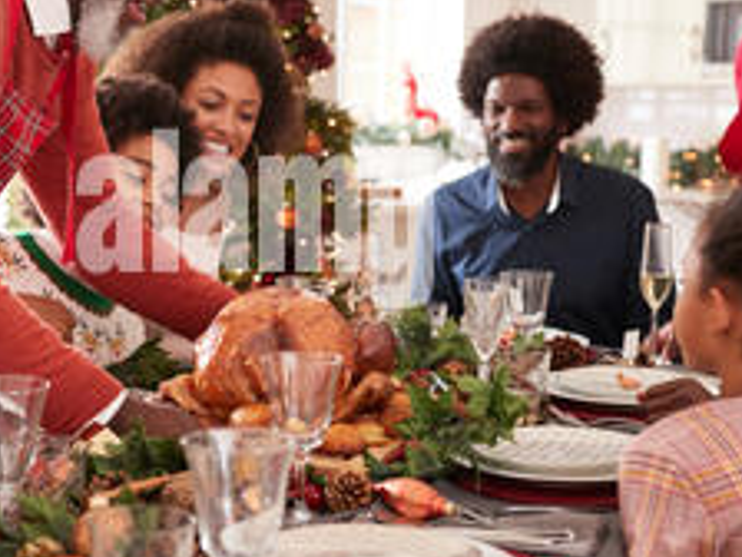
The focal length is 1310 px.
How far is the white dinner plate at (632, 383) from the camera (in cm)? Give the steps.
Edge pixels: (547, 382), (717, 391)
True span ≈ 26.6 cm
Span in pixels = √((717 - 547)² + (391 - 382)²) = 170 px
Distance from the camera = focal length × true span / span in pixels = 1310 × 26.6 / 170 = 205.0 cm
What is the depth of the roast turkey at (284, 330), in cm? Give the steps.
Edge pixels: (196, 349), (356, 349)
True span ≈ 18.7 cm
Span in pixels = 356 - 196 = 160 px
Distance from the camera = focal length × true span / span in pixels = 1310 × 18.7 / 160 = 153.1 cm
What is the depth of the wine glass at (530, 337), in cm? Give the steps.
Edge pixels: (526, 269), (526, 422)
True span ≈ 20.9 cm
Span in pixels = 422 - 269 = 153 px
Distance from the camera = focal length × true span / span in pixels = 1310 × 20.9 / 153 = 178.9 cm
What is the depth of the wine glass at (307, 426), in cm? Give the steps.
Edge pixels: (276, 351), (310, 518)
True span ≈ 16.2 cm
Span in pixels = √((310 - 276)² + (518 - 351)²) = 170 px
Distance from the camera = focal length × true span / span in pixels = 1310 × 16.2 / 170 = 124.8 cm
